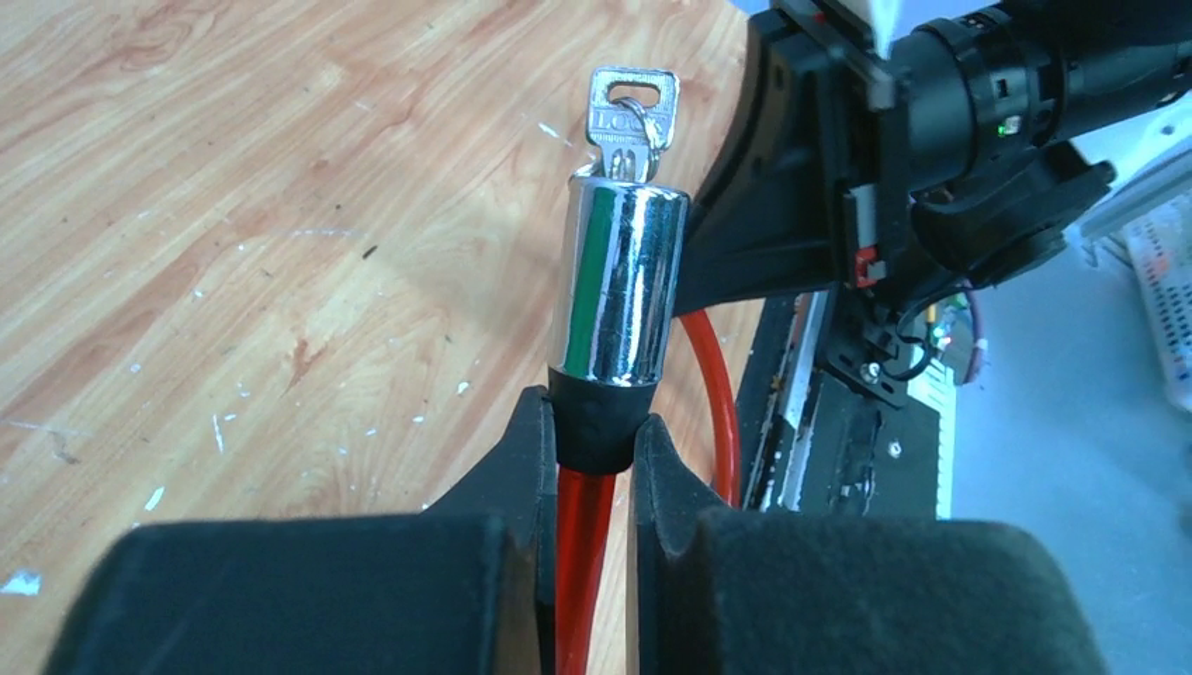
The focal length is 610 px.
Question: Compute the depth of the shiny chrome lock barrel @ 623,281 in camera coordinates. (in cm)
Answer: 11.7

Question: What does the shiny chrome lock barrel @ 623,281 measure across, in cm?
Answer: 2.3

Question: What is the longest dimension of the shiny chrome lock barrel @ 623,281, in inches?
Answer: 1.5

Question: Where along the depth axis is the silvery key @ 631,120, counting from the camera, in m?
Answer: 0.123

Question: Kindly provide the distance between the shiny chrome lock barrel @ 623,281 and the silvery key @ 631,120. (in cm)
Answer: 3.4

